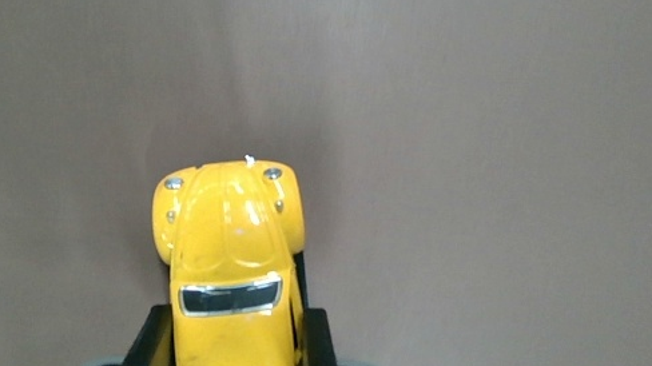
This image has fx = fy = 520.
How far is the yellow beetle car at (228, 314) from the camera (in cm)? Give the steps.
Real span ≈ 3.8 cm
Opposite edges: (174, 320), (302, 306)
Span in the image = √((302 - 174)² + (320 - 306)²) = 129 px
Distance = focal length · real span / span in the image = 520 · 3.8 / 129 = 15.3 cm
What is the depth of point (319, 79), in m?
0.184
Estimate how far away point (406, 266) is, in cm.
18.8
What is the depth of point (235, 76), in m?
0.183
